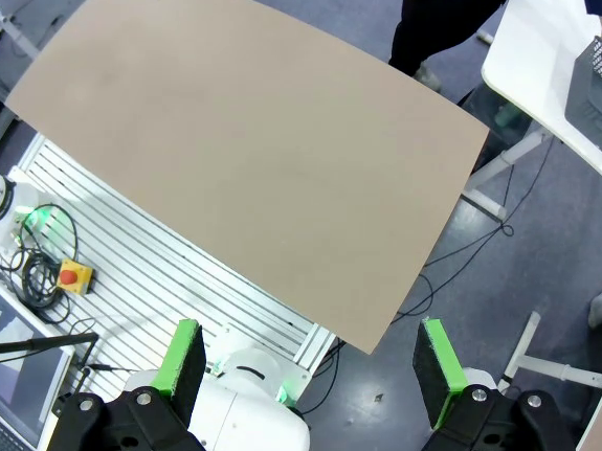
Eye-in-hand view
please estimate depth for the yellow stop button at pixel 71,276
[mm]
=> about 792 mm
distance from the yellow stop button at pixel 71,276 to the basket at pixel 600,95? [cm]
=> about 157.6 cm
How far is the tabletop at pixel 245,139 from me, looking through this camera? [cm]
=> about 80.8 cm
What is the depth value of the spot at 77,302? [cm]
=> about 87.3 cm
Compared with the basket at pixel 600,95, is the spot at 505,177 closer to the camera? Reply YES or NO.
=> NO
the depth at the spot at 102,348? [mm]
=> about 854 mm
